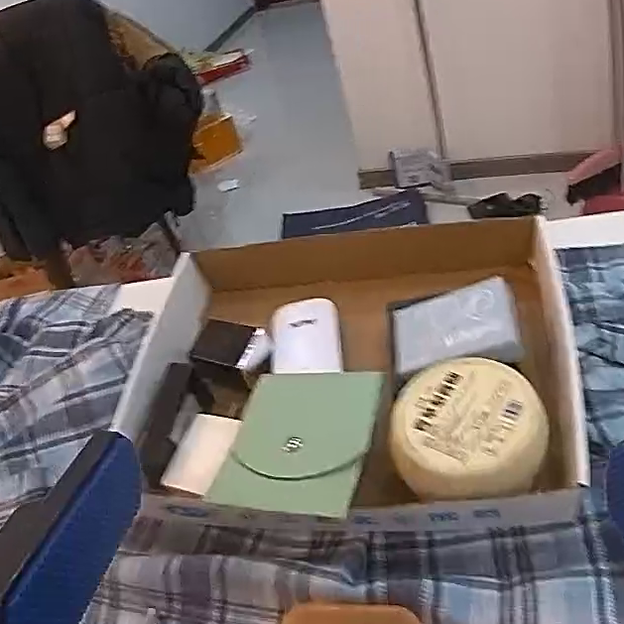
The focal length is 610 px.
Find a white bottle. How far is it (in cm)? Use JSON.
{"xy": [304, 338], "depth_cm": 36.3}
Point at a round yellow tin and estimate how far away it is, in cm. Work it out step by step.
Position in the image: (467, 427)
Edge pixels: (387, 430), (550, 426)
Apparent size = √((550 − 387)² + (430 − 426)²) = 163 px
Physical size ≈ 7.3 cm
Distance from the camera = focal length × physical size / apparent size = 610 × 7.3 / 163 = 27.3 cm
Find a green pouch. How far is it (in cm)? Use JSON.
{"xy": [296, 445], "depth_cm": 28.1}
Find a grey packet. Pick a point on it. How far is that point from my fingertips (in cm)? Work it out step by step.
Where the fingertips would meet: pixel (373, 436), depth ≈ 12.9 cm
Grey packet: pixel (456, 324), depth ≈ 32.0 cm
Ahead = object depth − fingertip depth = 32.0 − 12.9 = 19.1 cm
Right of the fingertips ≈ 4.6 cm
Down from the fingertips ≈ -0.7 cm
Straight-line distance = √(ahead² + right² + down²) = √(19.1² + 4.6² + (-0.7)²) = 19.7 cm
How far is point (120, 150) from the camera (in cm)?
135.5
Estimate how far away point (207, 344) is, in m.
0.353
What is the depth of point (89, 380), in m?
0.369
